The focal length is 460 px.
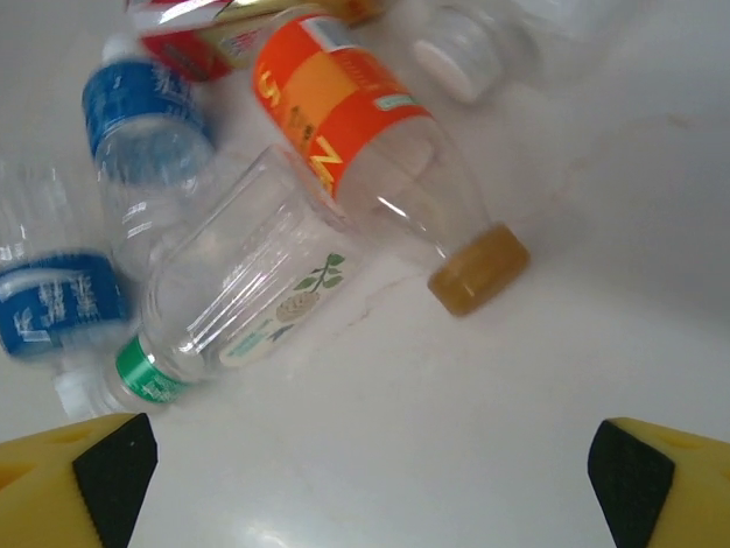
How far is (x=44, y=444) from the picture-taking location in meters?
0.076

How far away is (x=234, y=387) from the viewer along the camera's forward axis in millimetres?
250

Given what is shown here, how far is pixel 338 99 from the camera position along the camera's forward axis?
0.189 metres

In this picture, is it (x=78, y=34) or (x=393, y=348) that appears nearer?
(x=393, y=348)

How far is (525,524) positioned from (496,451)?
29mm

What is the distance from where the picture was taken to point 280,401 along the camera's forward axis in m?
0.238

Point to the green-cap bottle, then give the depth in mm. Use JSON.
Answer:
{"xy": [239, 296], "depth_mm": 201}

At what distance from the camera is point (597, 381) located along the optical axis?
0.184 metres

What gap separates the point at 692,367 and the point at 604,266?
49 mm

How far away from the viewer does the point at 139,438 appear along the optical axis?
9.0 centimetres

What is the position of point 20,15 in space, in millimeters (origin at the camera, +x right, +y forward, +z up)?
(-324, 428, 243)

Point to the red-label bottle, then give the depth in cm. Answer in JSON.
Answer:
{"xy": [332, 92], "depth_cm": 19.0}

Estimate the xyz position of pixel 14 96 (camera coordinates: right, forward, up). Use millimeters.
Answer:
(-311, 403, 158)

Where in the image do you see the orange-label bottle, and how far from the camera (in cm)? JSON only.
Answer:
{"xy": [344, 121], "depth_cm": 18.6}

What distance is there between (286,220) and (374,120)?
0.057 m

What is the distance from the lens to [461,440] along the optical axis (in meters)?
0.199

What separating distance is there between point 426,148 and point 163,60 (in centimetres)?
17.8

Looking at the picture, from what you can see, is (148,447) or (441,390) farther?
(441,390)

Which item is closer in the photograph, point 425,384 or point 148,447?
point 148,447

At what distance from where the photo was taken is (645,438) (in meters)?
0.078
